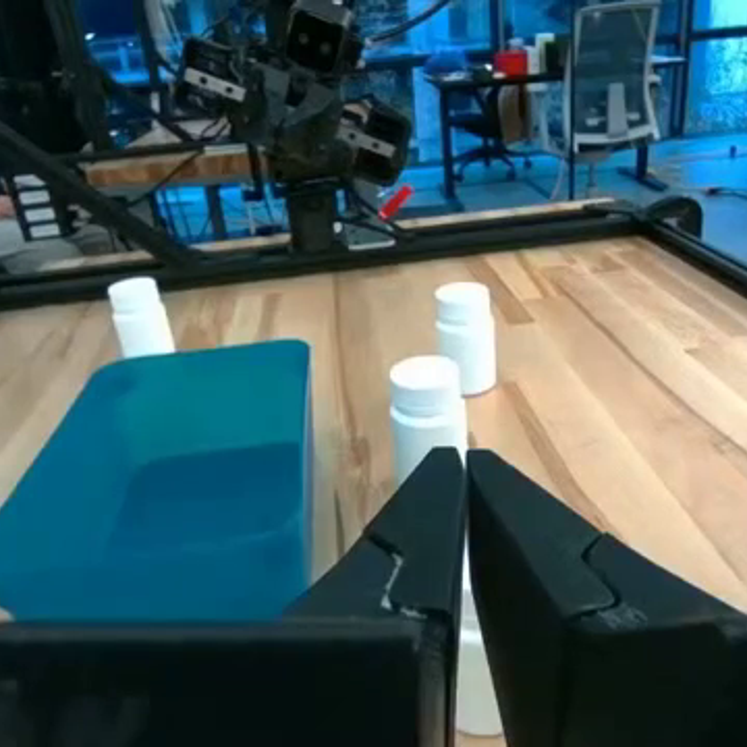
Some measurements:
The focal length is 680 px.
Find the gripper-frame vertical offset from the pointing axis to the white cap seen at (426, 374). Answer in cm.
7 cm down
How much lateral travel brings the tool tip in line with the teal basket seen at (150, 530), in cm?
15 cm left
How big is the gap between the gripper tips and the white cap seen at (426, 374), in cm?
approx. 24 cm
